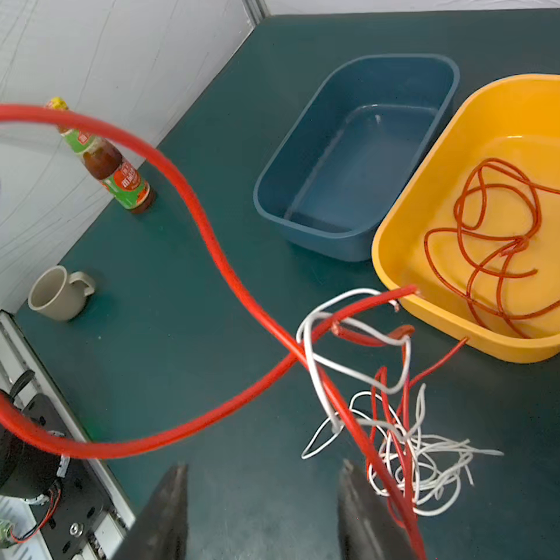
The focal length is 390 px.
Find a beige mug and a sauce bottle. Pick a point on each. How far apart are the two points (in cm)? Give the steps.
Beige mug: pixel (57, 296), depth ≈ 53.5 cm
Sauce bottle: pixel (108, 165), depth ≈ 56.6 cm
Gap across the image ≈ 18.4 cm
Depth gap = 56.6 − 53.5 = 3.1 cm
Distance = √(gap across the image² + depth gap²) = √(18.4² + 3.1²) = 18.7 cm
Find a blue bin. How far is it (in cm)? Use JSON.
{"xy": [349, 155], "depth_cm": 51.2}
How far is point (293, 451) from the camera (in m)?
0.353
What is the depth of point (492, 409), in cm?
30.8
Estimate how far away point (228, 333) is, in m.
0.447
